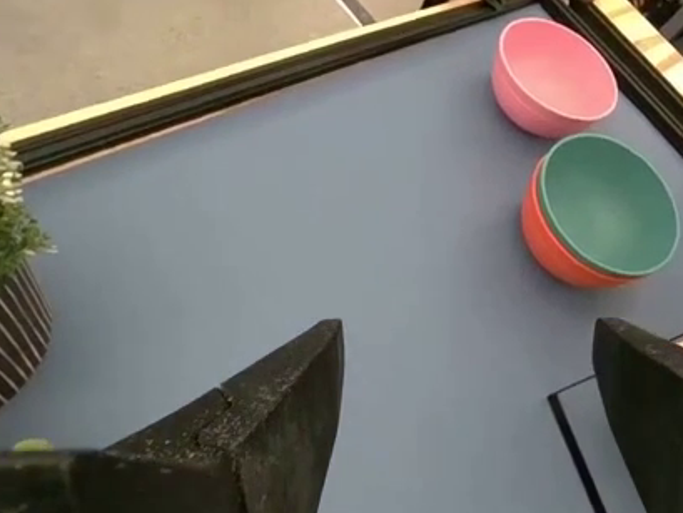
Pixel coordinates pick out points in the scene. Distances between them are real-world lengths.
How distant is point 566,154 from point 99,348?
17.41 inches

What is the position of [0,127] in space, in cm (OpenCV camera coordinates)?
(-16.1, -6.2, 28.4)

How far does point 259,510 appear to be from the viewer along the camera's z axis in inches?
2.61

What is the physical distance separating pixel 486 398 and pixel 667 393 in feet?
1.321

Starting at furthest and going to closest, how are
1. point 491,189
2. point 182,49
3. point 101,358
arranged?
point 182,49
point 491,189
point 101,358

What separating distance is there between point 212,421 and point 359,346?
39.2 cm

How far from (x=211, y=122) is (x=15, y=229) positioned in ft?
0.882

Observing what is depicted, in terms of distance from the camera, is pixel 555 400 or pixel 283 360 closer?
pixel 283 360

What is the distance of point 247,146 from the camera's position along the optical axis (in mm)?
519

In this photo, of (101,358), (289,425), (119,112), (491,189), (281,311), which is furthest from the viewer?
(491,189)

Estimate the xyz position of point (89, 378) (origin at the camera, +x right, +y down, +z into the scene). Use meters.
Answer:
(-0.171, 0.084, 0.401)

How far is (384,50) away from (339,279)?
30.1 cm

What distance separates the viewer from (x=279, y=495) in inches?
2.83

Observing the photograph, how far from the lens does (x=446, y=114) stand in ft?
1.974

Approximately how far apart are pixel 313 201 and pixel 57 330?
0.222 m

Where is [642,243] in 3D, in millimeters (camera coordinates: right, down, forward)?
(302, -13, 506)

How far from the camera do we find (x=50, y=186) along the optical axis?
0.458 meters

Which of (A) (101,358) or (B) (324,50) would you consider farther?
(B) (324,50)

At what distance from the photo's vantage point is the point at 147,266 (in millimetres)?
446

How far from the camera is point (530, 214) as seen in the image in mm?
493

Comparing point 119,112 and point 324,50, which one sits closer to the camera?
point 119,112

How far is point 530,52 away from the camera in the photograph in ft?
2.024

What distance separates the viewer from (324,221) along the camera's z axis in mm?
501
